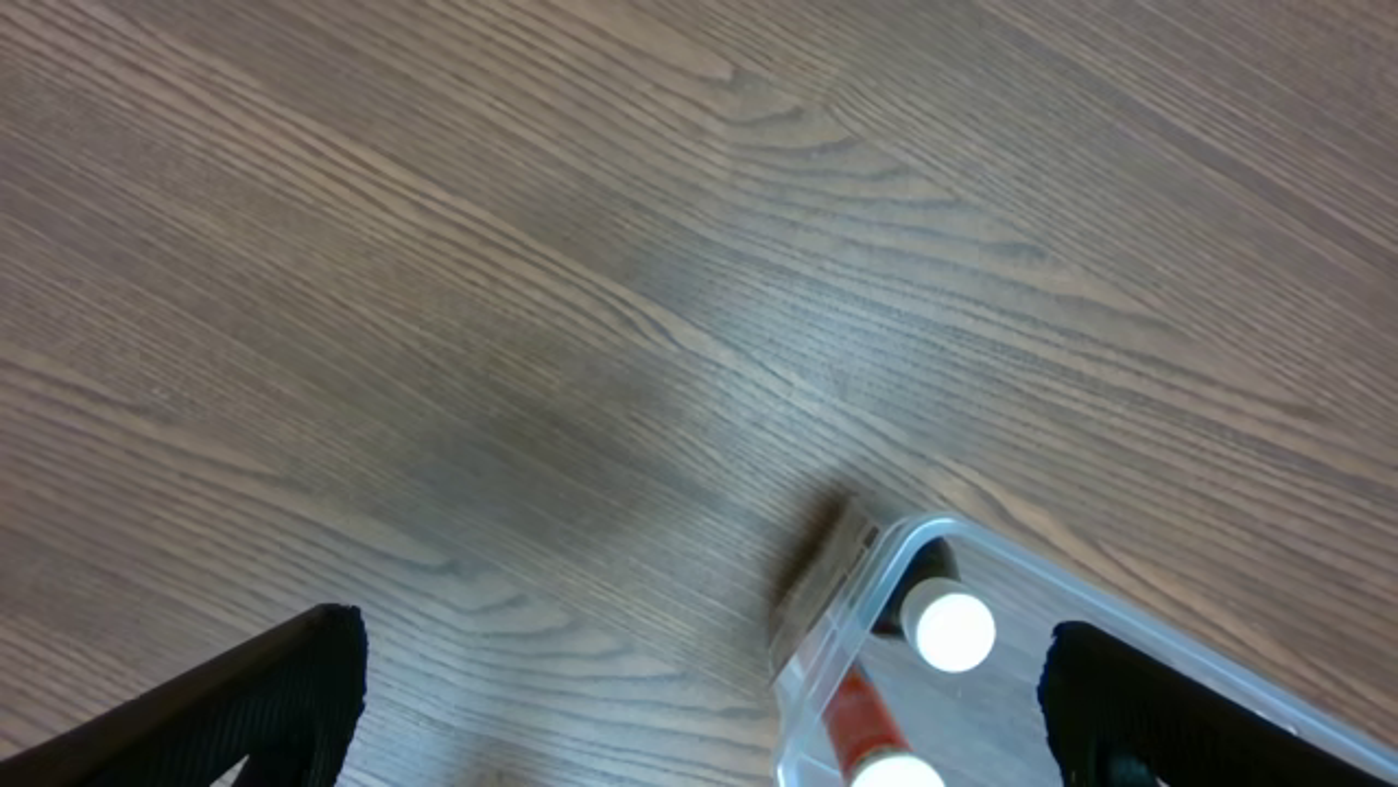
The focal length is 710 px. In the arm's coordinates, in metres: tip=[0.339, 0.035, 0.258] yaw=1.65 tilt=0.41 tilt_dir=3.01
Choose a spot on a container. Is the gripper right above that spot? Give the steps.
Container: pixel (968, 713)
Where the gripper would land: (651, 433)
Error right in the image ~ 0.172 m
Error up in the image ~ -0.153 m
Image right, in the arm's axes = (cos(yaw), sin(yaw)) = (cos(1.65), sin(1.65)) = (-0.079, 0.997)
Image up, in the arm's axes = (-sin(yaw), cos(yaw)) = (-0.997, -0.079)
Move = error right * image right + error up * image up = 0.172 * (-0.079, 0.997) + (-0.153) * (-0.997, -0.079) = (0.139, 0.184) m
Goal = tip + move = (0.339, 0.035) + (0.139, 0.184) = (0.478, 0.219) m
Length of the move = sqrt(0.139**2 + 0.184**2) = 0.231 m
Lined up (within 0.02 m)? 0.231 >= 0.02, so no
